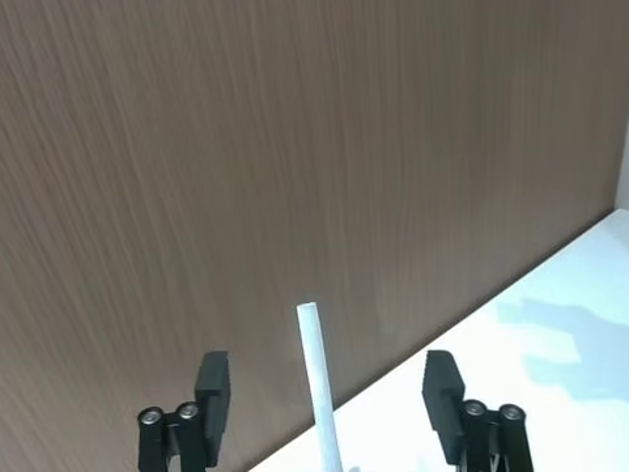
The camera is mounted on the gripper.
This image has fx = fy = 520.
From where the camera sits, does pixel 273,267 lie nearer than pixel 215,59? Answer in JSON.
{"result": false}

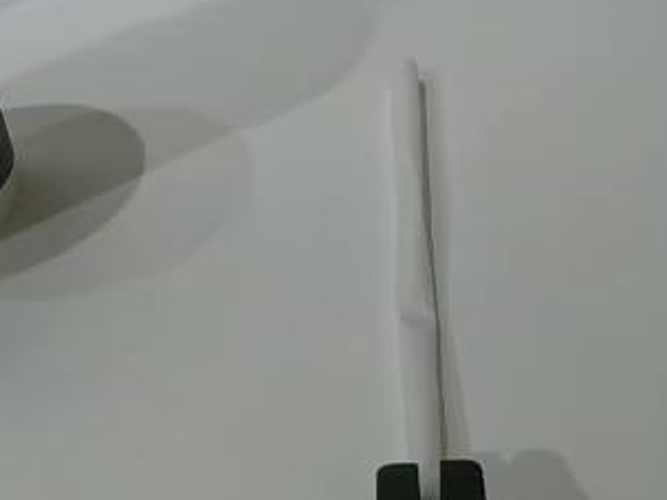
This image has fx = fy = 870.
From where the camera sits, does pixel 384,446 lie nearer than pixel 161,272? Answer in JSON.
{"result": true}

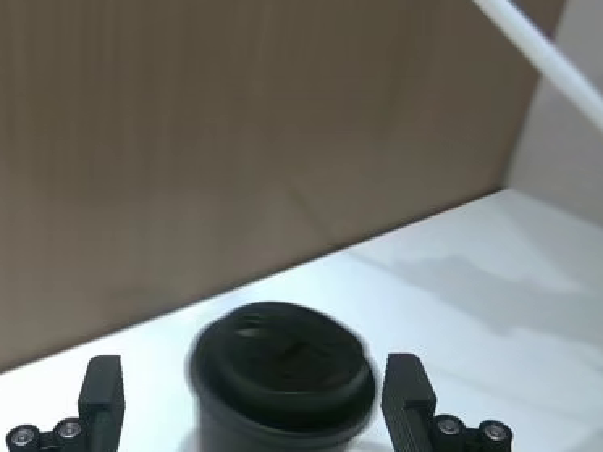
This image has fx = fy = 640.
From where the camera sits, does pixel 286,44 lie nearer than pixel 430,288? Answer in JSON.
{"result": true}

